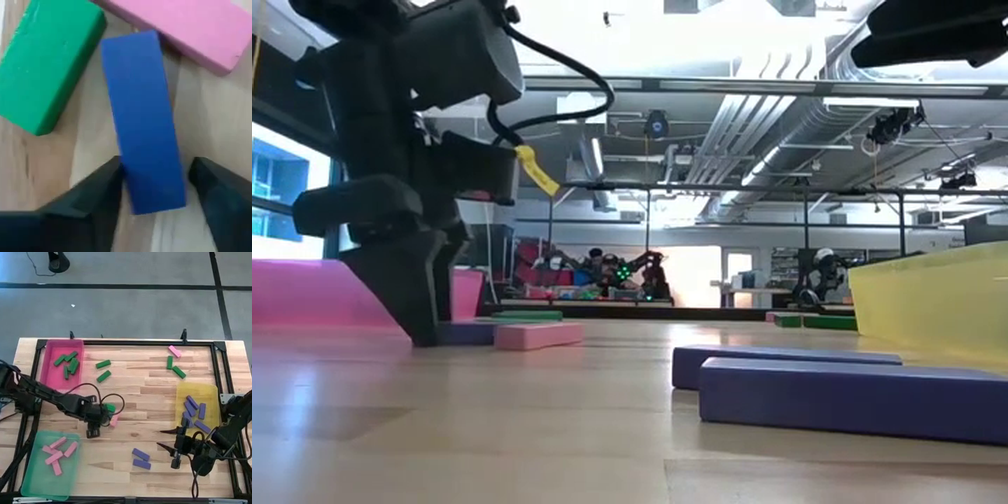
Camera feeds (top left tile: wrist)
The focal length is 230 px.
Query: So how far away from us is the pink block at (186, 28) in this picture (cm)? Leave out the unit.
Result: 7.9
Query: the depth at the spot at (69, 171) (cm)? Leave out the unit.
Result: 10.2
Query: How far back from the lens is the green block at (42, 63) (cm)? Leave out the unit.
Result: 8.2
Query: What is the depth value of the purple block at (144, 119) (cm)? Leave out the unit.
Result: 8.1
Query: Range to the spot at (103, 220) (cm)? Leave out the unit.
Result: 6.9
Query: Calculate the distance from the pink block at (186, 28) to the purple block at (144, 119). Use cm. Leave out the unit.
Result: 3.6
